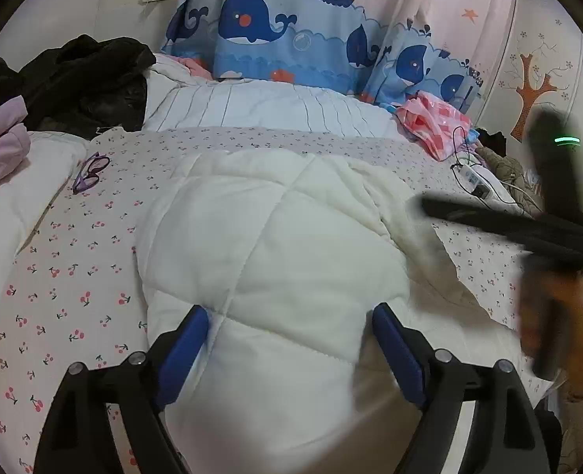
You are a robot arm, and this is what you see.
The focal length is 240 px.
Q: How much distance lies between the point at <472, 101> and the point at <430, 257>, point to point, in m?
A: 1.639 metres
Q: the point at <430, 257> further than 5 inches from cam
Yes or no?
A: Yes
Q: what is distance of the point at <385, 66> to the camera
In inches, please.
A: Estimated at 30.7 inches.
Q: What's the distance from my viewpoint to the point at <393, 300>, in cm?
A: Roughly 13.5 centimetres from the viewpoint.
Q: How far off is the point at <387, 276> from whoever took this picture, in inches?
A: 5.5 inches or so.
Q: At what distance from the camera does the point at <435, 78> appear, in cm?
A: Close to 90.9 centimetres.
